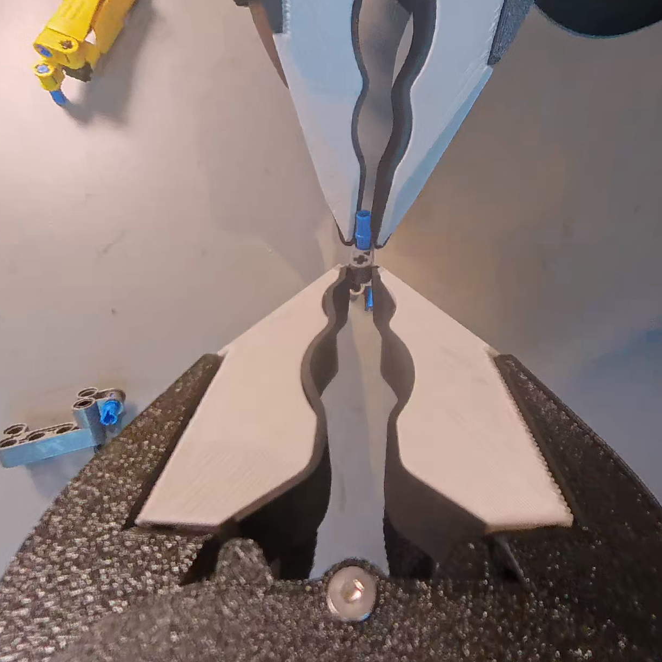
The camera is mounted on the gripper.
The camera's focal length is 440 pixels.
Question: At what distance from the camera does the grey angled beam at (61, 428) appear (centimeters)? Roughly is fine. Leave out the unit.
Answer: 16

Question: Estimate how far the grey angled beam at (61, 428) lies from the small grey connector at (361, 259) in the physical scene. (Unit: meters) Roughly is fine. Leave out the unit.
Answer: 0.12

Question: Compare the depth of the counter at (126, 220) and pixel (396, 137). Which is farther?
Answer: counter at (126, 220)

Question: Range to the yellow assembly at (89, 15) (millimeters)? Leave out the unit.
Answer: 176

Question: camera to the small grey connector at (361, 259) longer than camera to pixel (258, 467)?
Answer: Yes

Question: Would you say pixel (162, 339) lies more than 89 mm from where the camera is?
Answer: Yes

